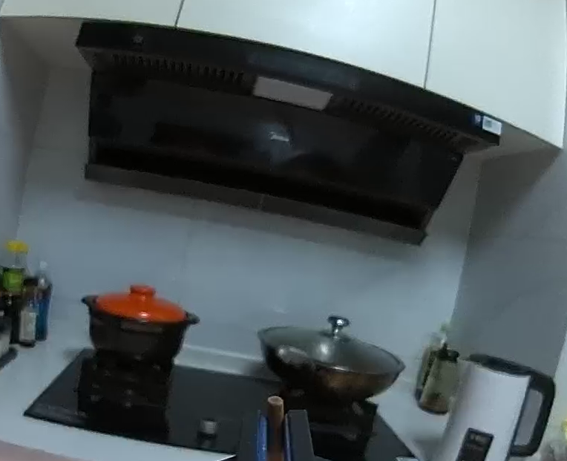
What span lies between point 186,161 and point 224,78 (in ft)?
0.837

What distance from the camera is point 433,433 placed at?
96.8 centimetres

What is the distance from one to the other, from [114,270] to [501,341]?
101.7 centimetres

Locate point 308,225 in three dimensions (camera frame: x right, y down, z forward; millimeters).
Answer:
(67, -15, 1238)

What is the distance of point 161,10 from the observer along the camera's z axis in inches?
31.31

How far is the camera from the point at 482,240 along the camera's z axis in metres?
1.232

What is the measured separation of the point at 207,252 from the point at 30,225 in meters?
0.501

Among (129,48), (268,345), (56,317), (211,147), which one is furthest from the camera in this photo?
(56,317)

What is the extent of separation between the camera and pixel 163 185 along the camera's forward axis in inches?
45.29

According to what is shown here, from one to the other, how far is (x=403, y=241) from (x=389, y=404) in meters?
0.451

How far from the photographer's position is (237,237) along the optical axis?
120.9 centimetres

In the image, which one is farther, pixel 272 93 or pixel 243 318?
pixel 243 318

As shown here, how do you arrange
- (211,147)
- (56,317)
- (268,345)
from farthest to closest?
1. (56,317)
2. (211,147)
3. (268,345)

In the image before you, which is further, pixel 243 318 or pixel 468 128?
pixel 243 318

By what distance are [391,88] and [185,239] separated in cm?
64.4

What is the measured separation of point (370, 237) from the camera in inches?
49.82

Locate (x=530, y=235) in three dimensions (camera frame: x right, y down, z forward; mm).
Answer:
(605, -7, 1015)

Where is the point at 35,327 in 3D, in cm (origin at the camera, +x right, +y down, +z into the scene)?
(-63.6, 22.7, 103.3)

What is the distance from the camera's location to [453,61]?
35.03 inches

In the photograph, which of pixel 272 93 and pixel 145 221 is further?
pixel 145 221

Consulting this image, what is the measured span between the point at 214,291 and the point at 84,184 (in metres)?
0.455

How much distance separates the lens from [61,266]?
1.132 metres

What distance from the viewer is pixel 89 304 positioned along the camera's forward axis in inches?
34.12
